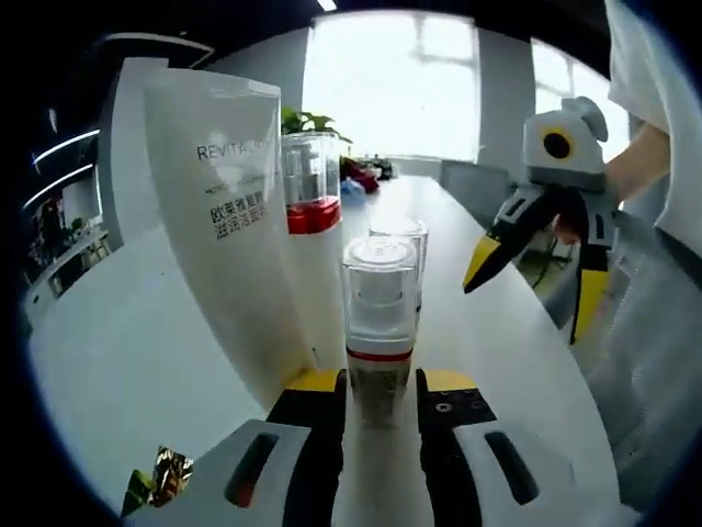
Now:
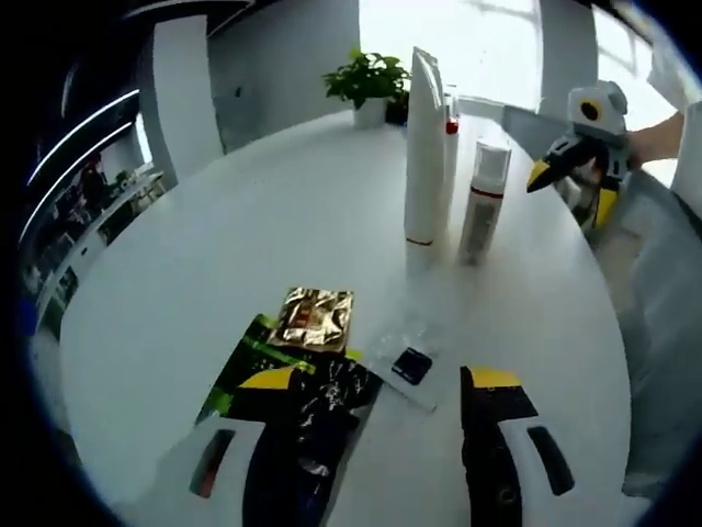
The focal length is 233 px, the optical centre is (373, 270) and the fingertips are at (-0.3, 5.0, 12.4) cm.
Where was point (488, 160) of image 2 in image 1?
[372, 294]
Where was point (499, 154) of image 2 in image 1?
[392, 279]
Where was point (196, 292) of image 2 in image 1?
out of view
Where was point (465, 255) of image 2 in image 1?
[364, 421]
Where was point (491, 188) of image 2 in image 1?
[380, 345]
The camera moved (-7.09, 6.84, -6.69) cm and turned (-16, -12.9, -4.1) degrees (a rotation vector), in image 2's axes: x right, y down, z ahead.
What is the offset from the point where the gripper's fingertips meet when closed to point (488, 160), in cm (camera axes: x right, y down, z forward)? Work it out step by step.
Match in image 1: (372, 294)
Lens distortion: too large to triangulate
Estimated depth ≈ 14.3 cm
Right of the camera ≈ 8.5 cm
Down from the camera ≈ -8.1 cm
From the fingertips = (right, down, depth) − fingertips = (8.5, -8.1, 14.3) − (-0.3, 5.0, 12.4) = (8.8, -13.1, 1.9) cm
Would the fingertips close on that exact spot? no
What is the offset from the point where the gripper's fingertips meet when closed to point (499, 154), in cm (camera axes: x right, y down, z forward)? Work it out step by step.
Match in image 1: (392, 279)
Lens distortion: too large to triangulate
Estimated depth ≈ 13.8 cm
Right of the camera ≈ 9.3 cm
Down from the camera ≈ -8.6 cm
From the fingertips = (right, down, depth) − fingertips = (9.3, -8.6, 13.8) − (-0.3, 5.0, 12.4) = (9.6, -13.6, 1.4) cm
Would the fingertips close on that exact spot? no
